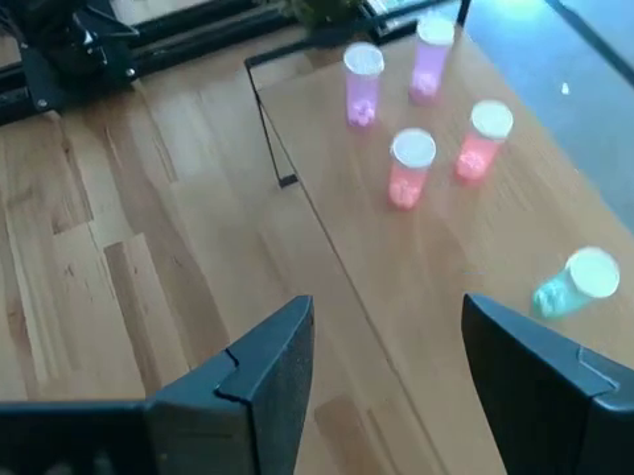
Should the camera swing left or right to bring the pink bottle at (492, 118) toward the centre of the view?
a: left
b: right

b: right

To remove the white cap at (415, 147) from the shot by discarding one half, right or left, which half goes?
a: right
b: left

a: right

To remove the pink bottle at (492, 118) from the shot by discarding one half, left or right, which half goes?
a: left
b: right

b: right

